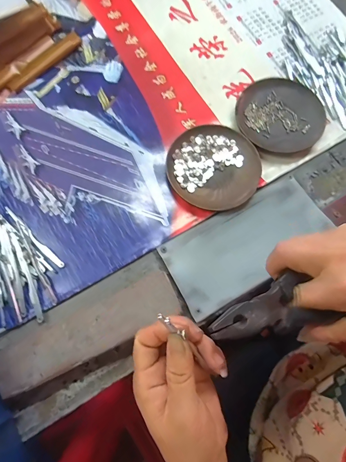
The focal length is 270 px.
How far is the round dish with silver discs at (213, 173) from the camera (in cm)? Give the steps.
Opposite edges: (165, 167), (261, 167)
Physical span ≈ 12.2 cm
Span in the image = 261 − 165 = 96 px
Distance = focal length × physical span / span in the image = 270 × 12.2 / 96 = 34.3 cm
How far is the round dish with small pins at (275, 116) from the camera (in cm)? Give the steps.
Opposite edges: (235, 115), (326, 115)
Physical span ≈ 12.3 cm
Span in the image = 326 − 235 = 91 px
Distance = focal length × physical span / span in the image = 270 × 12.3 / 91 = 36.5 cm
